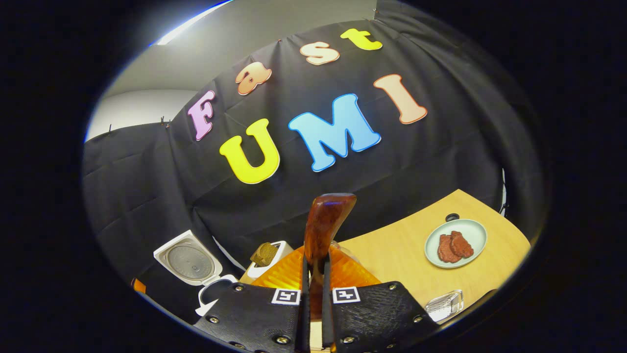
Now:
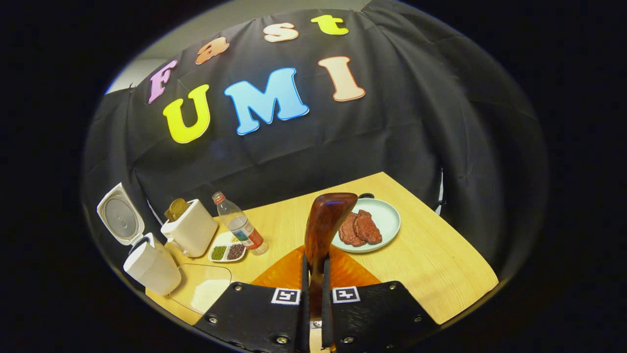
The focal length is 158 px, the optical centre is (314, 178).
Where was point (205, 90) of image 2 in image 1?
[265, 125]
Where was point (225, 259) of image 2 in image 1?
hidden
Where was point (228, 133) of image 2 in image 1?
[301, 170]
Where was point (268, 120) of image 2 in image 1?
[343, 154]
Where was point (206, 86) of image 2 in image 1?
[265, 120]
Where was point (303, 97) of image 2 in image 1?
[373, 125]
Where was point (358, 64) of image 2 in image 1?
[410, 81]
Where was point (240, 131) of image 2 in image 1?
[315, 168]
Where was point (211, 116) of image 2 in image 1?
[279, 154]
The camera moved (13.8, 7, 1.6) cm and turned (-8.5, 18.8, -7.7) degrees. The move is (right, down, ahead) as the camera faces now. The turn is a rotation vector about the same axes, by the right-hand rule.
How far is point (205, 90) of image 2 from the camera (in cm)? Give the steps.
In image 1: (265, 125)
Lens distortion: too large to triangulate
Depth ~ 52.0 cm
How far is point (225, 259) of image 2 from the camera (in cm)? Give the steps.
In image 1: hidden, so can't triangulate
Depth ~ 36.6 cm
